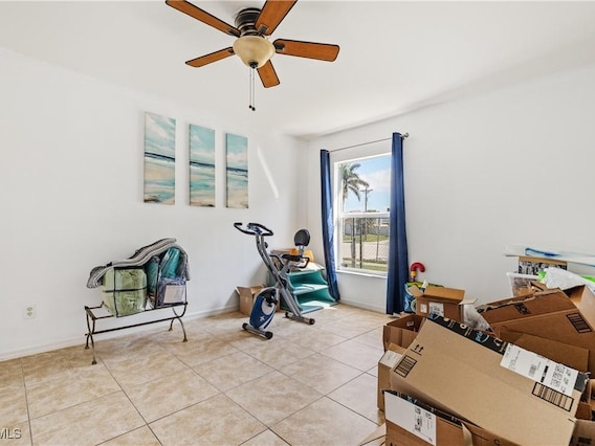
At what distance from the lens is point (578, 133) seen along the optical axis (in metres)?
2.78

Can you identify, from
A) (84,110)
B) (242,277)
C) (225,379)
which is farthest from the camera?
(242,277)

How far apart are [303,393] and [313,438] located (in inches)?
17.1

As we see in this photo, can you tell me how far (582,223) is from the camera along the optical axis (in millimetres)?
2764

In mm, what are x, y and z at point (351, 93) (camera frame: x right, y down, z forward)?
(585, -1422, 3311)

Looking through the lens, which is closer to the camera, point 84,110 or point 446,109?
point 84,110

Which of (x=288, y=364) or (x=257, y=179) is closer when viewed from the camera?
(x=288, y=364)

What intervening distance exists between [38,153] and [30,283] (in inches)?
45.4

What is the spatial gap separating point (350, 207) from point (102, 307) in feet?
11.3

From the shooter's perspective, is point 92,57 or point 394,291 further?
point 394,291

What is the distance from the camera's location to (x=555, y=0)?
2.00m

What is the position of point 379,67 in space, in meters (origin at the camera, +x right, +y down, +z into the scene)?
(0.75, -1.43, 2.77)

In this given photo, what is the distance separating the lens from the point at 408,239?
151 inches

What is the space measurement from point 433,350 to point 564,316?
59cm

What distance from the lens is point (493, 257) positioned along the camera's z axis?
126 inches

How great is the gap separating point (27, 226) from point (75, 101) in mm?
1252

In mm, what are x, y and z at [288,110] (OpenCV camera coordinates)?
(-121, -1424, 3772)

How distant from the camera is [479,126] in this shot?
331 centimetres

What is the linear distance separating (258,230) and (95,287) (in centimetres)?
166

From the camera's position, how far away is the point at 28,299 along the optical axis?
250 centimetres

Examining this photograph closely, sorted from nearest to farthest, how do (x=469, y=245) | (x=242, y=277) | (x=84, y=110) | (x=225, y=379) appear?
1. (x=225, y=379)
2. (x=84, y=110)
3. (x=469, y=245)
4. (x=242, y=277)

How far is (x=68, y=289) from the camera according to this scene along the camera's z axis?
2.70m

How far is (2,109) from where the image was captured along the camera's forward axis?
2.40 m
